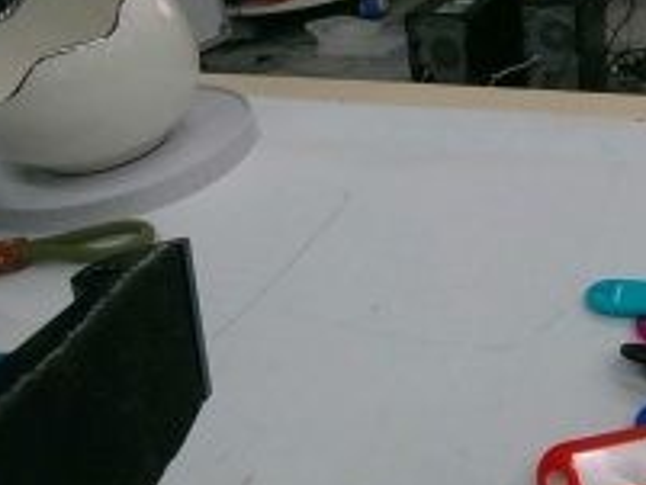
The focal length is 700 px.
camera to the spot at x=393, y=409 distance pls Answer: 24.1 cm
Depth reading at the spot at x=483, y=287? Answer: 28.4 cm
I'd like the distance from the camera to the spot at x=242, y=396. Answer: 26.6 cm
